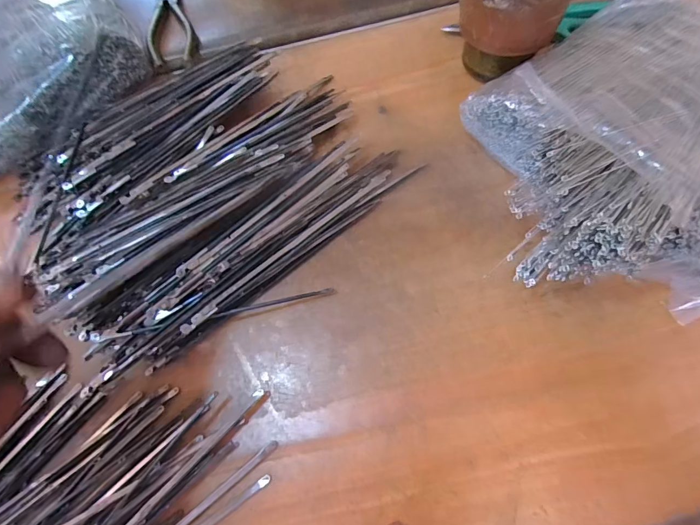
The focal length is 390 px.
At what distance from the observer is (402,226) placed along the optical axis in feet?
1.029

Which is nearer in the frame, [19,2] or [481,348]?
[481,348]

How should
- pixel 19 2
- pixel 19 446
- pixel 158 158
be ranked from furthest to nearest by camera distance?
pixel 19 2 > pixel 158 158 > pixel 19 446

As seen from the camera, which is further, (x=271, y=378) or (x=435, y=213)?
(x=435, y=213)

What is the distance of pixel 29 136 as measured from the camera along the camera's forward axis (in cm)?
36.5

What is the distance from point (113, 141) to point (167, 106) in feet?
0.190

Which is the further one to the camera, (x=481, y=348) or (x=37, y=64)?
(x=37, y=64)

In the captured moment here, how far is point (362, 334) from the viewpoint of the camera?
0.927ft

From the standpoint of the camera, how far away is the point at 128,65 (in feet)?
1.279

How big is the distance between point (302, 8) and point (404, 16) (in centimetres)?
11.1

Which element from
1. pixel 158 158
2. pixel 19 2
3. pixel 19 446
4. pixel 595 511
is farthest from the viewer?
pixel 19 2

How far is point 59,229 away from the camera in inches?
12.77

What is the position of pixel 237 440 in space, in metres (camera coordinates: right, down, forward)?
(-0.075, 0.119, 0.266)

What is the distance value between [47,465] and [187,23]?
0.431 m

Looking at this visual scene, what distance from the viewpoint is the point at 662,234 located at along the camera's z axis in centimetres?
21.3

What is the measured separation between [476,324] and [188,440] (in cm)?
21.2

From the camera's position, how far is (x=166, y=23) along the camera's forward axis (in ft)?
1.428

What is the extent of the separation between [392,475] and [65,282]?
0.258 metres

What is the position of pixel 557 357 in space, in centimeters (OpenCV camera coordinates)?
(14.4, 6.6, 26.5)

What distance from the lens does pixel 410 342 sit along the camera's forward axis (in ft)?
0.907

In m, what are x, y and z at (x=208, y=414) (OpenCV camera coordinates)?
(-0.098, 0.105, 0.274)

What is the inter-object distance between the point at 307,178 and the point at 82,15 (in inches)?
10.36

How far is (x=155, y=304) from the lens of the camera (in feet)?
0.932
